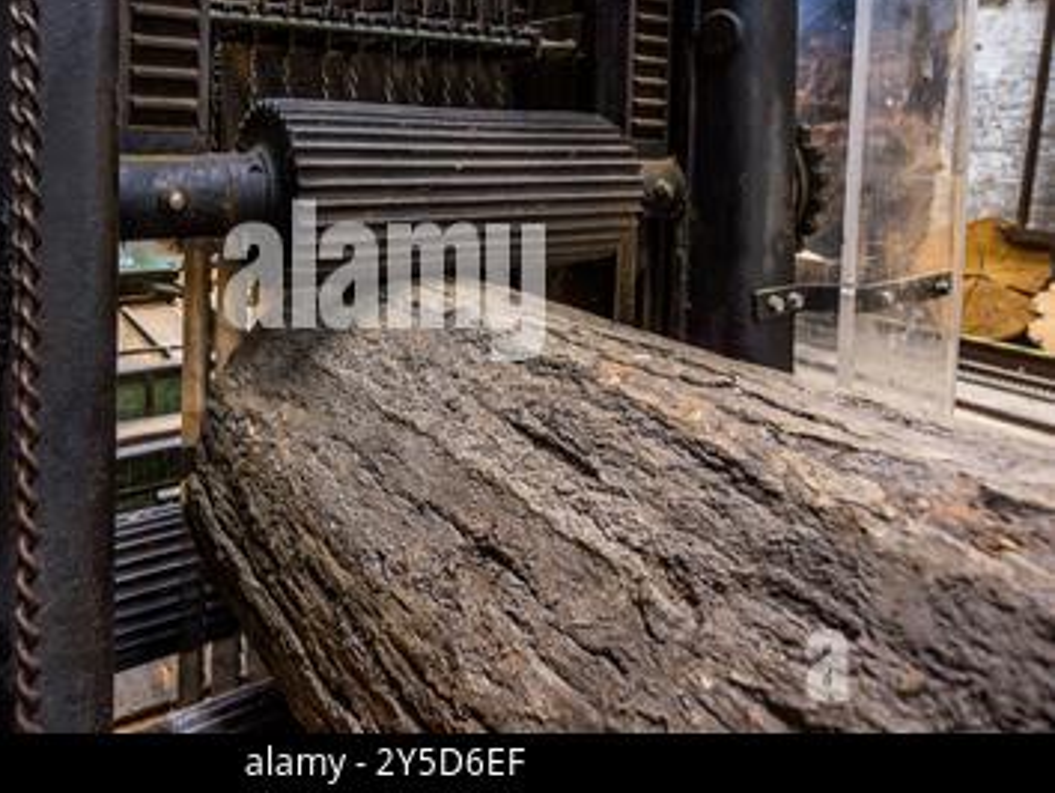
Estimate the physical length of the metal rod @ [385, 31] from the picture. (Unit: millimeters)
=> 699 millimeters.
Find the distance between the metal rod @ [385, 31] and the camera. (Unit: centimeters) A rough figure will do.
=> Looks like 245 centimeters.
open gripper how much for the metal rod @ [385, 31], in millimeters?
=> Around 29 millimeters, I'd say.
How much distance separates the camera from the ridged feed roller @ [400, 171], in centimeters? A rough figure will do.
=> Looks like 202 centimeters.
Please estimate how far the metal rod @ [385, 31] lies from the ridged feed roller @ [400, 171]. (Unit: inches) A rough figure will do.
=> They're about 22 inches apart.
